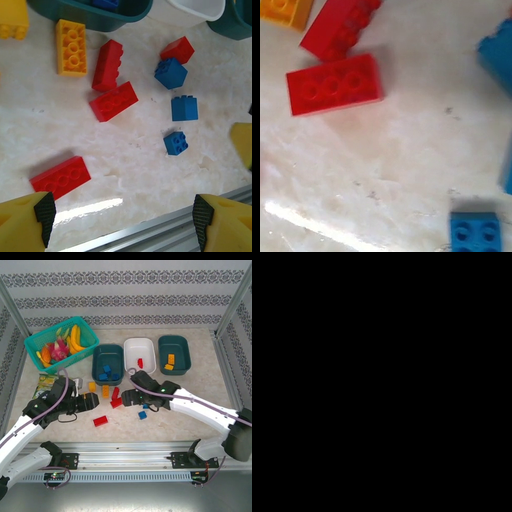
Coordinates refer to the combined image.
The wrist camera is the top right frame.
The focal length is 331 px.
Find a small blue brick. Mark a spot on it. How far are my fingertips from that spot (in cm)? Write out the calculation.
Where the fingertips would meet: pixel (382, 224), depth ≈ 9.3 cm
Small blue brick: pixel (473, 240), depth ≈ 20.2 cm
Ahead = object depth - fingertip depth = 20.2 - 9.3 = 10.9 cm
Right of the fingertips ≈ 5.7 cm
Down from the fingertips ≈ 5.2 cm
Straight-line distance = √(ahead² + right² + down²) = √(10.9² + 5.7² + 5.2²) = 13.4 cm
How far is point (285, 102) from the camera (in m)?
0.258
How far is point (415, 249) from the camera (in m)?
0.228
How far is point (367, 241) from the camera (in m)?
0.236
